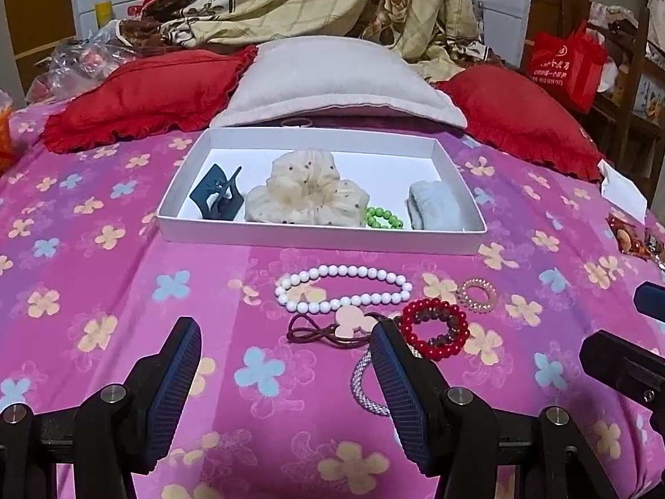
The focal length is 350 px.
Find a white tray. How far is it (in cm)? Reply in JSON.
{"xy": [318, 238], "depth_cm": 33.7}
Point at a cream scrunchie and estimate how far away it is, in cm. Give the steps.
Pixel: (306, 197)
Opposite edges: (264, 185), (363, 189)
Apparent size = √((363 - 264)² + (189 - 185)²) = 99 px
True size ≈ 10.5 cm
Distance from the camera = focal length × true size / apparent size = 350 × 10.5 / 99 = 37.1 cm
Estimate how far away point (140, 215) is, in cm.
39.7
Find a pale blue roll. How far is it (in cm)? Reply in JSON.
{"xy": [439, 206], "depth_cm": 34.2}
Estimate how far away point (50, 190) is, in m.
0.45
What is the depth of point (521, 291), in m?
0.30
